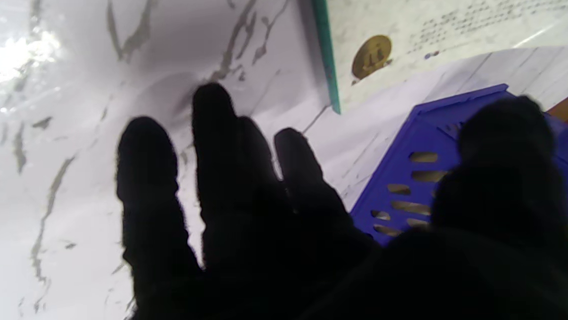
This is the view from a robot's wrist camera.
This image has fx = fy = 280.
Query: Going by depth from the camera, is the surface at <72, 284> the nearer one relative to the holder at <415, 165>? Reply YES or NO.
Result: YES.
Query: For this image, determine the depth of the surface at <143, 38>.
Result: That's 9.8 cm.
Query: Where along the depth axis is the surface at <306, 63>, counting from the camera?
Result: Looks like 14.7 cm.
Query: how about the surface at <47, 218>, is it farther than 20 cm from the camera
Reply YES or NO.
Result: NO.
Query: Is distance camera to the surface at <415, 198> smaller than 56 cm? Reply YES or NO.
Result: YES.
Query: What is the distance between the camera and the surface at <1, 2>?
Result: I'd estimate 7.3 cm.
